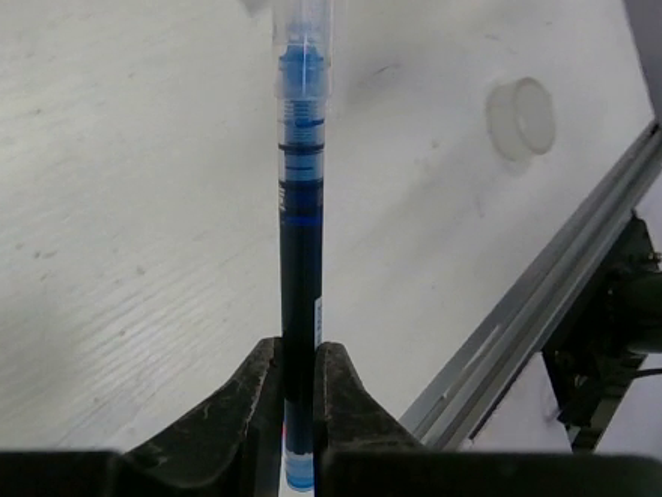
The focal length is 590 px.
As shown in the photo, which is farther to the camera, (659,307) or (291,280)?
(659,307)

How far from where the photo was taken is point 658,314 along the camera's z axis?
416 millimetres

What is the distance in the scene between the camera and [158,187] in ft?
0.73

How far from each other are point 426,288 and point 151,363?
16.1cm

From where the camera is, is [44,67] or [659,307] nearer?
[44,67]

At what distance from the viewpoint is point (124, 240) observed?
0.21 meters

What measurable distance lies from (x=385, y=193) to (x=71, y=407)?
0.18 m

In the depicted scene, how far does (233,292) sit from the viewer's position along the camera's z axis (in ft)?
0.79

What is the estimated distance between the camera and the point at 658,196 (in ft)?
1.82

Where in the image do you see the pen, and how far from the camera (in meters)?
(300, 222), 0.129 meters

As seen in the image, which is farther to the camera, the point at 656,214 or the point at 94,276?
the point at 656,214

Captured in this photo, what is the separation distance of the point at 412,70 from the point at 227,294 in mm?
173

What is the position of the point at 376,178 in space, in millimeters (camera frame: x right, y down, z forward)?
(23, -35, 303)

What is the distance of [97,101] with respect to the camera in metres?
0.21

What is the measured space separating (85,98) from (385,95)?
0.520ft

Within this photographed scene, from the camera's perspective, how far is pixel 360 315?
28.6 centimetres

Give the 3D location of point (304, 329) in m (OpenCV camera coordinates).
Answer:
(-0.006, 0.019, 0.135)

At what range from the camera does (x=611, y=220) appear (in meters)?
0.49
